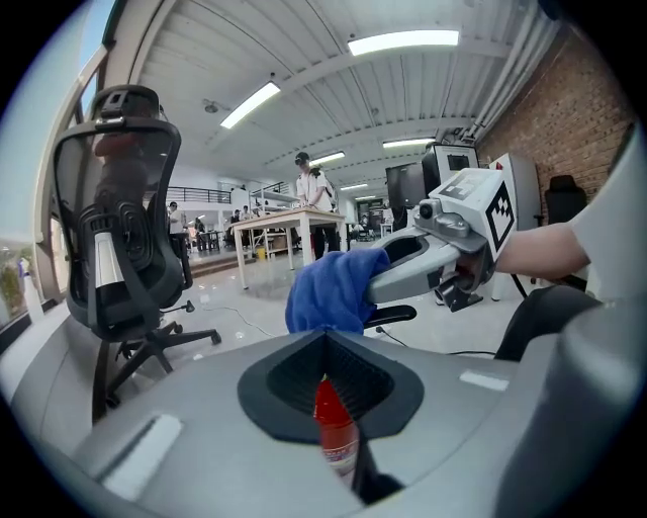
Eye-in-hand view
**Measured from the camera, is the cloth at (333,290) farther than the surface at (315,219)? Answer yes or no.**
no

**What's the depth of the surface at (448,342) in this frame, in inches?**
From where the picture was taken, the surface at (448,342) is about 22.1 inches away.

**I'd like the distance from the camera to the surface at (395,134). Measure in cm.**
The surface at (395,134) has a depth from the camera of 287.2 centimeters.

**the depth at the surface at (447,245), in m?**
From where the picture was taken, the surface at (447,245) is about 0.121 meters away.

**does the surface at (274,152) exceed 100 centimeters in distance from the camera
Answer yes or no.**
yes

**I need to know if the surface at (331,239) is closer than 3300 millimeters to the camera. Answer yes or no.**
yes

